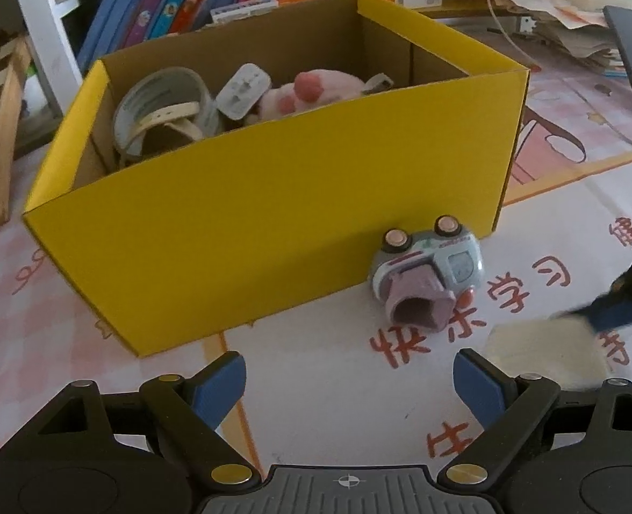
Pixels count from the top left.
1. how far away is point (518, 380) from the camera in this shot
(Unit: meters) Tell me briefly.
Point (518, 380) appears at a camera distance of 0.094 meters.
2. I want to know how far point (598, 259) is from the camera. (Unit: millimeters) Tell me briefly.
The range from the camera to point (598, 259) is 223 millimeters.
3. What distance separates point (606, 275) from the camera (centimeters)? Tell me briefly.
The depth of point (606, 275) is 21.4 centimeters.
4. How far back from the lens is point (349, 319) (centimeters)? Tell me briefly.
Point (349, 319) lies at roughly 22.1 centimeters from the camera.
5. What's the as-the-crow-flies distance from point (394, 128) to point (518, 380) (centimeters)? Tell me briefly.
The real-world distance between point (394, 128) and point (518, 380) is approximately 11.3 centimeters.
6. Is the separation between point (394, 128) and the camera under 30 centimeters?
yes
